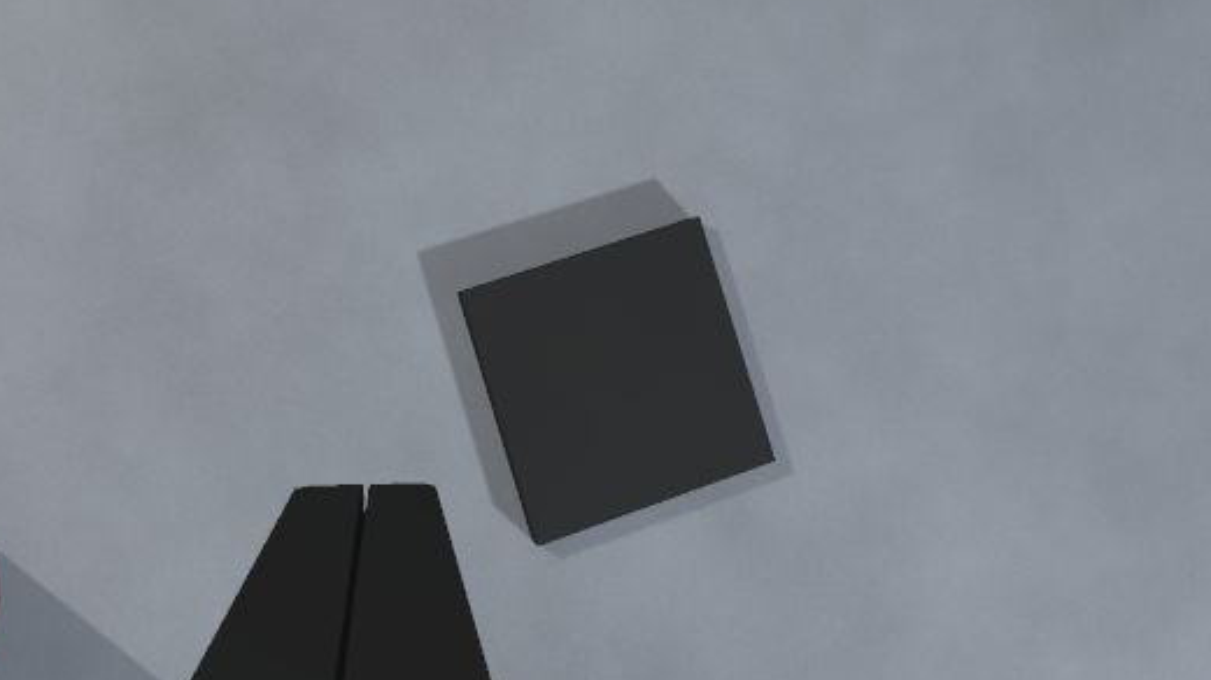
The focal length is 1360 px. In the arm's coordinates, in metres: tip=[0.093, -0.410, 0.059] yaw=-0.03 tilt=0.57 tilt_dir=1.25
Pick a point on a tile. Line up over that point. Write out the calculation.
Tile: pixel (615, 378)
Going straight down, the gripper lands at: (292, 378)
Offset right in the image ≈ 0.060 m
Offset up in the image ≈ -0.001 m
Image right, in the arm's axes = (cos(yaw), sin(yaw)) = (cos(-0.03), sin(-0.03)) = (1.000, -0.030)
Image up, in the arm's axes = (-sin(yaw), cos(yaw)) = (0.030, 1.000)
Move = offset right * image right + offset up * image up = 0.060 * (1.000, -0.030) + (-0.001) * (0.030, 1.000) = (0.060, -0.003) m
Goal = tip + move = (0.093, -0.410) + (0.060, -0.003) = (0.153, -0.413) m
Length of the move = sqrt(0.060^2 + (-0.003)^2) = 0.060 m
Lined up before moving (within 0.02 m)? 0.060 >= 0.02, so no
